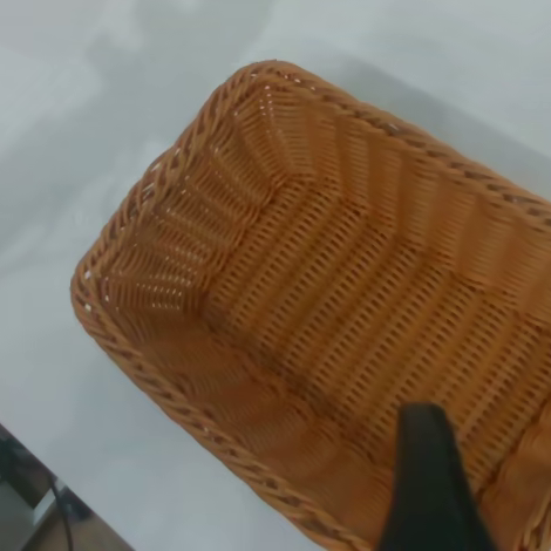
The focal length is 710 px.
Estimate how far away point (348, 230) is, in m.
0.467
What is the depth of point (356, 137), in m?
0.419
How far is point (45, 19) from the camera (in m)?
0.607
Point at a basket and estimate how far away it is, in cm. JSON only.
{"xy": [379, 328], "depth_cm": 44.3}
